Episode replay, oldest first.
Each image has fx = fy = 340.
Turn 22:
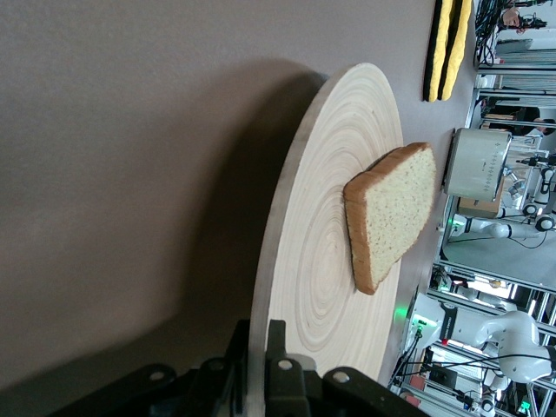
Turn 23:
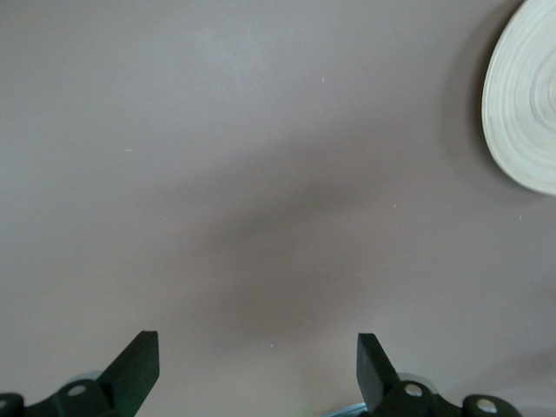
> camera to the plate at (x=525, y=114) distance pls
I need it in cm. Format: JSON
{"answer_cm": 46.0}
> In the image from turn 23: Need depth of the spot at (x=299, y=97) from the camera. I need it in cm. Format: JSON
{"answer_cm": 45.0}
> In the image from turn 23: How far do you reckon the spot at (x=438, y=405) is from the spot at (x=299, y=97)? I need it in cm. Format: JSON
{"answer_cm": 40.9}
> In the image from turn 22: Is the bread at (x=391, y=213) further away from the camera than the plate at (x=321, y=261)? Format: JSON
{"answer": true}
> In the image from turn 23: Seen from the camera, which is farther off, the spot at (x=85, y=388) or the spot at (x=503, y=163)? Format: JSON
{"answer": "spot at (x=503, y=163)"}
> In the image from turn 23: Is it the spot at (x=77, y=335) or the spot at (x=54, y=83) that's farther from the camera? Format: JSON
{"answer": "spot at (x=77, y=335)"}
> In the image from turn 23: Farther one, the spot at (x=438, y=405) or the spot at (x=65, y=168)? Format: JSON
{"answer": "spot at (x=65, y=168)"}
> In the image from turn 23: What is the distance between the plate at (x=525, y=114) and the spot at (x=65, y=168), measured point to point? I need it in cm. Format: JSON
{"answer_cm": 63.7}
